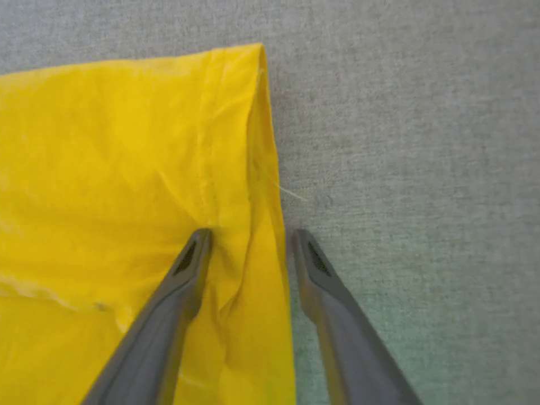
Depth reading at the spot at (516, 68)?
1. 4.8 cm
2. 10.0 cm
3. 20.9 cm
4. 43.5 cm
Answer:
2. 10.0 cm
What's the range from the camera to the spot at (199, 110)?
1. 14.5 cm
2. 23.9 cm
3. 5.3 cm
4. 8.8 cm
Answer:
4. 8.8 cm
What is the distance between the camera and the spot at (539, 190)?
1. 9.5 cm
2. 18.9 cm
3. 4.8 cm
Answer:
1. 9.5 cm
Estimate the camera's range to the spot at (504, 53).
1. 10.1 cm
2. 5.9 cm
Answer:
1. 10.1 cm
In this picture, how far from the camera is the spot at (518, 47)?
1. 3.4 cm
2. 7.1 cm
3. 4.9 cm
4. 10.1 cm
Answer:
4. 10.1 cm
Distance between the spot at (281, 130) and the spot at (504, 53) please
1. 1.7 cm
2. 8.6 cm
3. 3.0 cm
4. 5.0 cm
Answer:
2. 8.6 cm
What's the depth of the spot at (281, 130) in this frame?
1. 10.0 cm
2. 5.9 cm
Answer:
1. 10.0 cm
